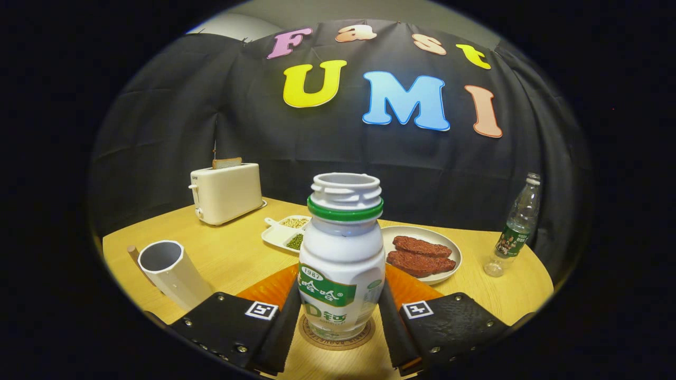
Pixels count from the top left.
Point (x=333, y=273) is at a depth of 8.1 cm.
The distance from the camera to point (x=234, y=138) is 80.9 cm.
The camera is separated from point (x=264, y=175) by 78.9 cm.
Of the two, point (x=304, y=304) and point (x=441, y=170), the one nearest the camera is point (x=304, y=304).
In the real scene, point (x=234, y=138) and point (x=392, y=166) are separated by 87.2 cm, point to point.
The distance from the camera to point (x=392, y=166) is 61.4 cm.
Judging by eye, point (x=473, y=257) is 27.0 cm from the camera.
